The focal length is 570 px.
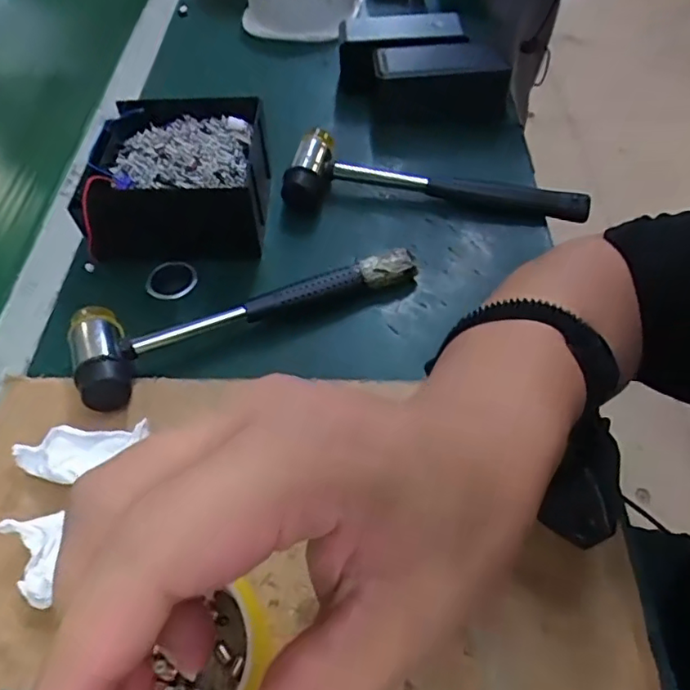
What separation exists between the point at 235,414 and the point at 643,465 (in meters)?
1.160

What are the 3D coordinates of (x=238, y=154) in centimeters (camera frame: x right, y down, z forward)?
(-8.6, -15.3, 45.5)

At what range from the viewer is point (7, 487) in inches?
13.65

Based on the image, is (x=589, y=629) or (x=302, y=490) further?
(x=589, y=629)

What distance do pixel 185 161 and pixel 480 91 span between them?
290 millimetres

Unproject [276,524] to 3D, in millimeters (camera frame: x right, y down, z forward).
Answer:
(-14, 36, 113)

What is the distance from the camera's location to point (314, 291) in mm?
418

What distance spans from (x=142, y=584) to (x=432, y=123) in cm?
56.5

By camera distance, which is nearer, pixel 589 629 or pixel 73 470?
pixel 589 629

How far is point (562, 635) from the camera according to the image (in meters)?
0.294

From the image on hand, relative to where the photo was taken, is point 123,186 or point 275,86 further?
point 275,86

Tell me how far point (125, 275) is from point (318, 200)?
17.4 cm

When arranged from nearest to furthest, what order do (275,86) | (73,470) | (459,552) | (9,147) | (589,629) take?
(459,552), (589,629), (73,470), (275,86), (9,147)

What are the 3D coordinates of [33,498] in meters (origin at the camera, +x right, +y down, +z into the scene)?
(-0.188, 0.093, 0.343)

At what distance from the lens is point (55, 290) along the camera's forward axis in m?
0.447

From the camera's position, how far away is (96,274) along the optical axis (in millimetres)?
464

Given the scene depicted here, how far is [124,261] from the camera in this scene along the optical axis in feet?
1.517

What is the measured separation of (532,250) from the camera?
1.561 ft

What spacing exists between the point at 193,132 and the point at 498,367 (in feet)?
1.170

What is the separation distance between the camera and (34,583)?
0.303 m

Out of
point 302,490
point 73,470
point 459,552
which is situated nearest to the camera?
point 302,490

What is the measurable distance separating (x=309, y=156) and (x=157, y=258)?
6.13 inches

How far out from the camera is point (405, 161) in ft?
1.872
